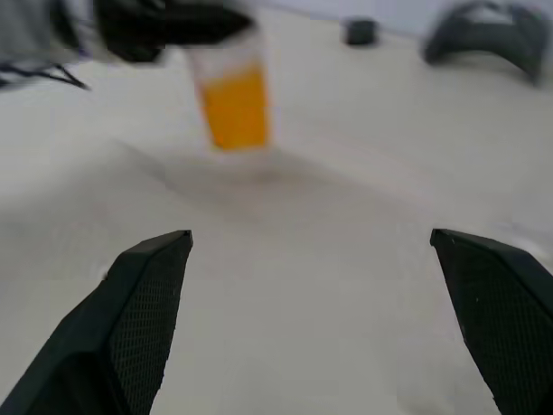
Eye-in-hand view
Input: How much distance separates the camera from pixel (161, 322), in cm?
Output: 7.7 cm
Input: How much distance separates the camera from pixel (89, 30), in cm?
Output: 24.9 cm
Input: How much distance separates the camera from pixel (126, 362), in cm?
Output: 6.2 cm
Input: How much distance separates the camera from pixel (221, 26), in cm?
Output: 23.6 cm
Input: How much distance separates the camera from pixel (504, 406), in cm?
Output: 6.9 cm
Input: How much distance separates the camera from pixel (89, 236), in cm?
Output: 29.6 cm
